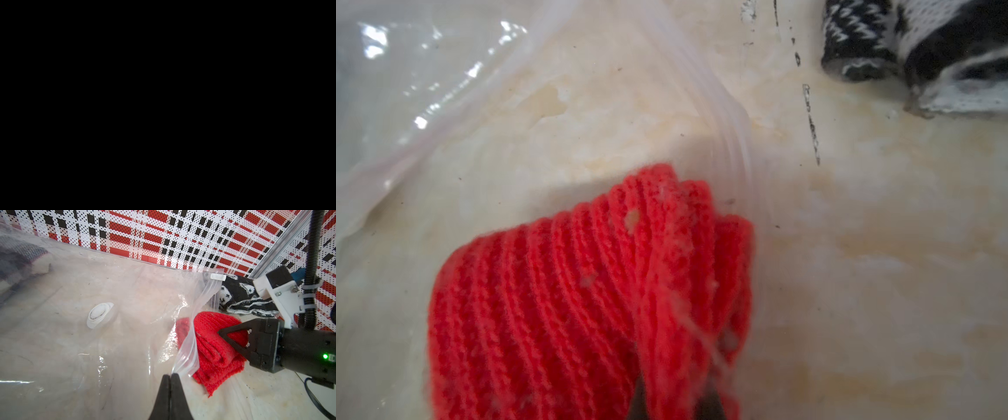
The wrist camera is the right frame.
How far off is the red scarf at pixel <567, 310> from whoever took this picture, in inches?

4.0

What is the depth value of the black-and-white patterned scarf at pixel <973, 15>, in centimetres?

9.7

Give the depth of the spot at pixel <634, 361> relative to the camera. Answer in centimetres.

9.7

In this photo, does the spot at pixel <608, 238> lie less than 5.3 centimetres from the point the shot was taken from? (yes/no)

No

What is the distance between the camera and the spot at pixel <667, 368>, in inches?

2.9

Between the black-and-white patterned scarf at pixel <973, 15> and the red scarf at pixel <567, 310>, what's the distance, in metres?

0.167

